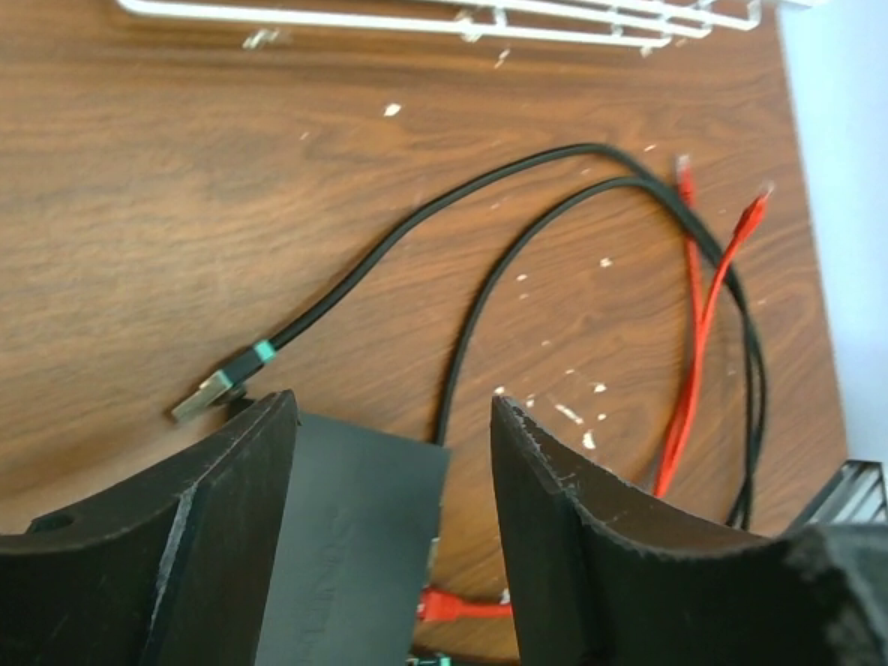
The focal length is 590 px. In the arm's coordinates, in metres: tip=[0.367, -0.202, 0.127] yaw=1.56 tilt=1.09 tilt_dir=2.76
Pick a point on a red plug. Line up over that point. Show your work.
Red plug: at (438, 605)
Going straight down, the gripper lands at: (241, 397)
Offset right in the picture: about 0.094 m
Offset up in the picture: about -0.097 m
Picture right, in the arm's axes = (cos(yaw), sin(yaw)) = (cos(1.56), sin(1.56)) = (0.011, 1.000)
Picture up, in the arm's axes = (-sin(yaw), cos(yaw)) = (-1.000, 0.011)
Move = offset right * picture right + offset up * picture up = 0.094 * (0.011, 1.000) + (-0.097) * (-1.000, 0.011) = (0.098, 0.093) m
Target = tip + move = (0.367, -0.202) + (0.098, 0.093) = (0.465, -0.109) m
Length of the move = sqrt(0.098^2 + 0.093^2) = 0.135 m
Lined up to begin with (within 0.02 m)? 0.135 >= 0.02, so no
